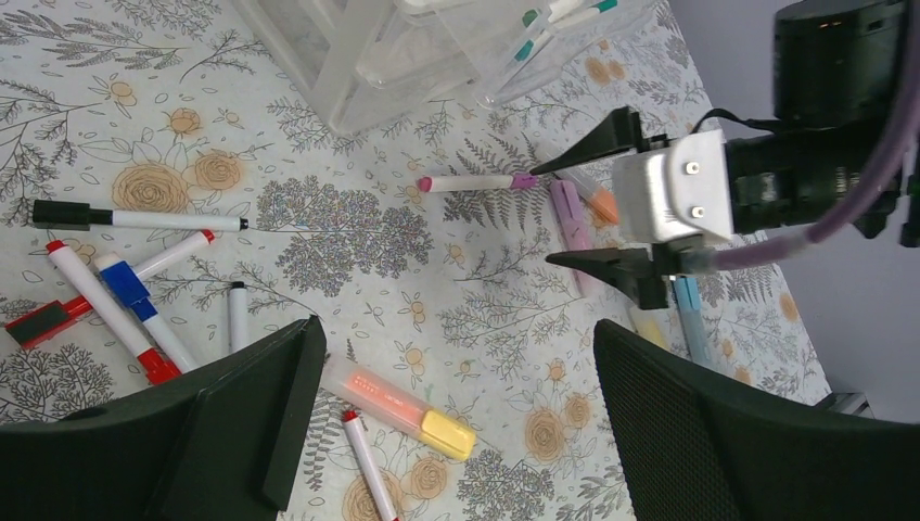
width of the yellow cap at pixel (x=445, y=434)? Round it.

Roughly 0.02 m

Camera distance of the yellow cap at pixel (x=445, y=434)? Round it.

Roughly 0.31 m

